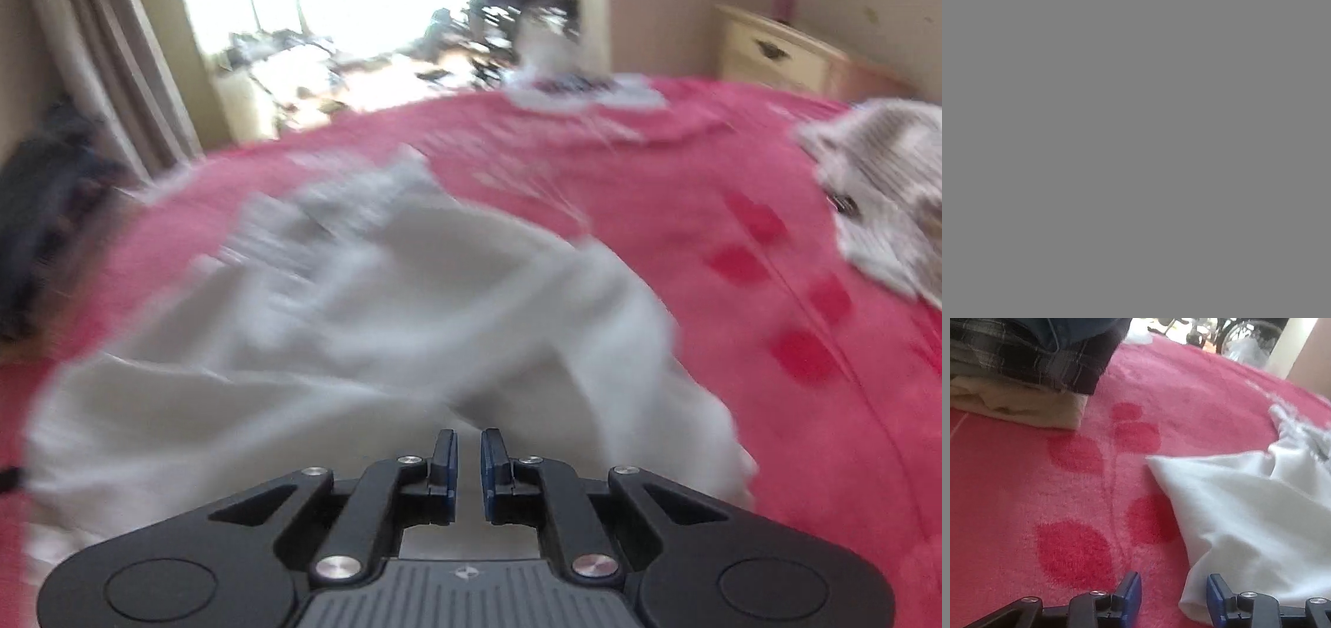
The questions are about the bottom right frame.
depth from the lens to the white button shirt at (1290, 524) 0.205 metres.
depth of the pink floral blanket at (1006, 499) 0.186 metres.
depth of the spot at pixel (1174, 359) 0.445 metres.
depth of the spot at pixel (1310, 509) 0.217 metres.
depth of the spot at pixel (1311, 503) 0.221 metres.
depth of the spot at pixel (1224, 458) 0.277 metres.
